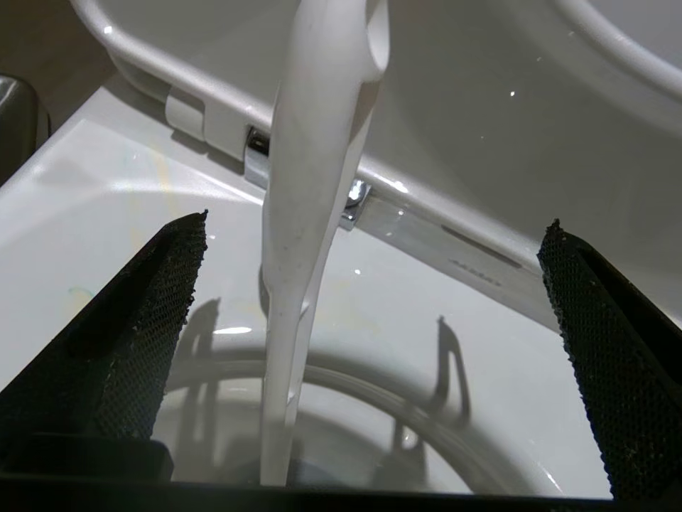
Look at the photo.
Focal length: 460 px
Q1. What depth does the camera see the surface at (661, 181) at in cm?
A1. about 13.8 cm

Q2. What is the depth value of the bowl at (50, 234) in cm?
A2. about 18.8 cm

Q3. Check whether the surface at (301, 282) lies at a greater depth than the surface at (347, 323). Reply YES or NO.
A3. NO

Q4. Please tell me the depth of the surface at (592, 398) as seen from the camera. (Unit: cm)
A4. about 9.6 cm

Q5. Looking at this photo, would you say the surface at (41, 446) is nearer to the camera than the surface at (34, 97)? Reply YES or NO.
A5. YES

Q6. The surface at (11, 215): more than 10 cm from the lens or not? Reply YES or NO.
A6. YES

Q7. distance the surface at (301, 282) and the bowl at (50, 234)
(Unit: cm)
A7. about 11.7 cm

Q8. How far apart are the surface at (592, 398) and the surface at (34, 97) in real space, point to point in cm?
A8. about 43.5 cm

